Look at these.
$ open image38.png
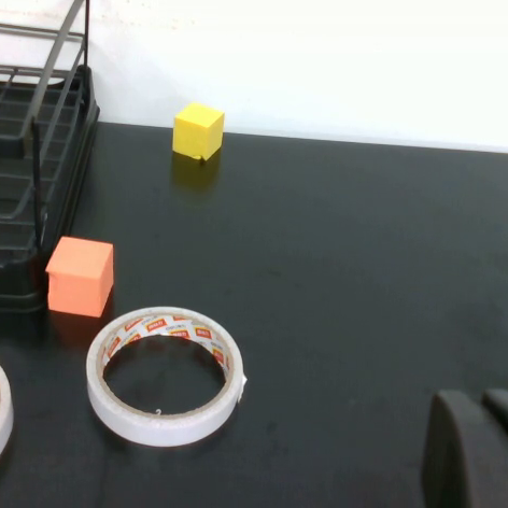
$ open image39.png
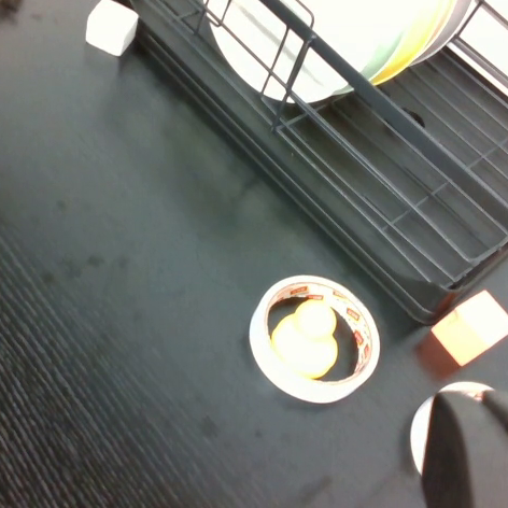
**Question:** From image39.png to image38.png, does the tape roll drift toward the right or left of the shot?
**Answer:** left

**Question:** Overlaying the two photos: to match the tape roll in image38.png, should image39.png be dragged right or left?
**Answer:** left

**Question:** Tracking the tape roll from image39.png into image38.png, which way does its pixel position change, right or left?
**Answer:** left

